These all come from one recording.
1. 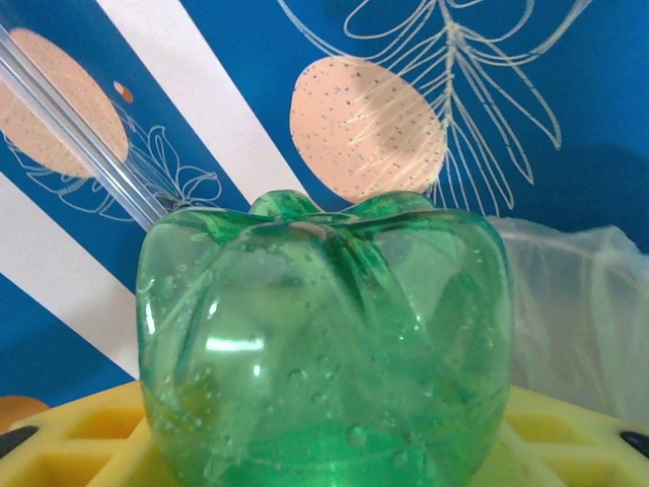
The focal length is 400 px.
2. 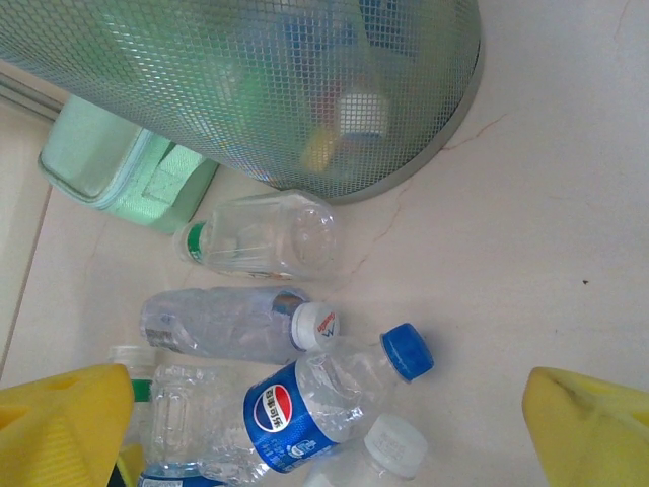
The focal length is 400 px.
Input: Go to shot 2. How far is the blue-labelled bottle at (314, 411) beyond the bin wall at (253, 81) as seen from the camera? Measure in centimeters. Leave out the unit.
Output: 4.5
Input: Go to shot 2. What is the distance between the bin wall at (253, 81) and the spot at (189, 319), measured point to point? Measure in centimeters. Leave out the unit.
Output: 19.3
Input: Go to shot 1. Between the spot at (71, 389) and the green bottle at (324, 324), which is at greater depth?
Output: spot at (71, 389)
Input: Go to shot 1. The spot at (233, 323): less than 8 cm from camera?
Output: Yes.
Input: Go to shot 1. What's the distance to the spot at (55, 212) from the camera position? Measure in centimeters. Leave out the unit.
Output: 65.0
